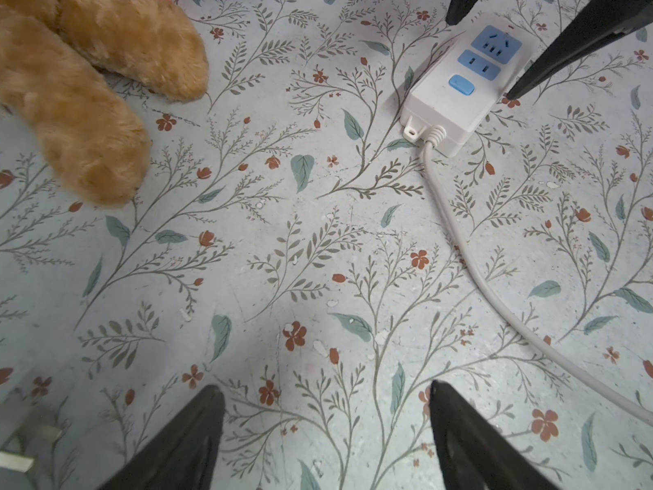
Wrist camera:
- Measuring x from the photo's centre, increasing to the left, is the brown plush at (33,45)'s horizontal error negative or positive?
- Positive
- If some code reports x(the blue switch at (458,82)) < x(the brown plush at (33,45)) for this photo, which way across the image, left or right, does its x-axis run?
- Left
